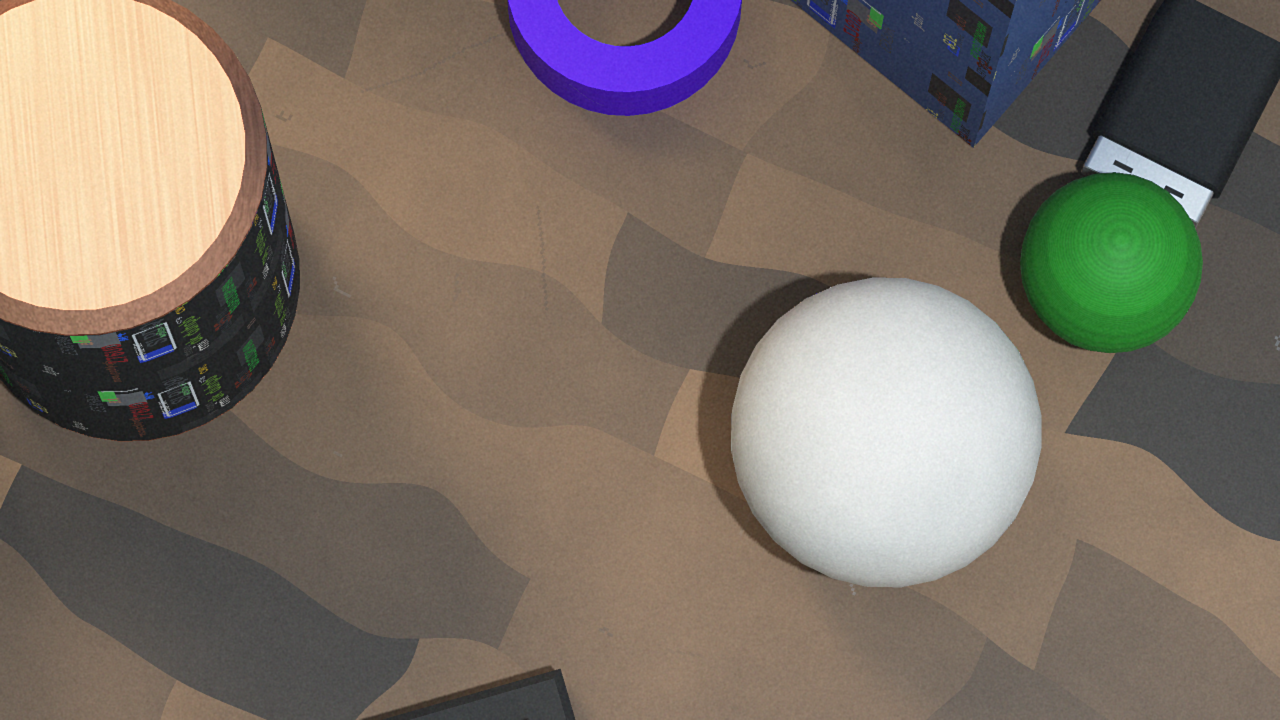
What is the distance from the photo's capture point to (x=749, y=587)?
3.292 ft

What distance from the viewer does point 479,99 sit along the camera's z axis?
102.8 cm

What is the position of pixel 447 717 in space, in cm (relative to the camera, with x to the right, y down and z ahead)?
(-4.2, 7.7, 98.2)

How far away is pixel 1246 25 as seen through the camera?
1022mm

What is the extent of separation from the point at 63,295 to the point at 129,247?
1.6 cm

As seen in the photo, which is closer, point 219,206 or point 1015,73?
point 219,206

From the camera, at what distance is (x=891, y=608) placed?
1.003 m

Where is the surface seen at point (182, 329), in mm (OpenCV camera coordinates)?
(-93, -6, 925)

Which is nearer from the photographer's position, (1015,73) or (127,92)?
(127,92)

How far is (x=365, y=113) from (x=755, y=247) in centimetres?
9.3

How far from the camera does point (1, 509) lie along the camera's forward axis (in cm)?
100.6

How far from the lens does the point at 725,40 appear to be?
101.4 cm

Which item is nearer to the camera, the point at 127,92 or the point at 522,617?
the point at 127,92

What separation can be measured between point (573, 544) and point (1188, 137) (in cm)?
16.5

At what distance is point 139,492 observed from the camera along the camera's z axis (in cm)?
100.7

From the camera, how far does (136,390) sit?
0.958 metres

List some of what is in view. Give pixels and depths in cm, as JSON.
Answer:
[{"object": "plug", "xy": [1187, 103], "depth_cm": 101.8}]

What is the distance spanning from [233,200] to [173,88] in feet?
0.087
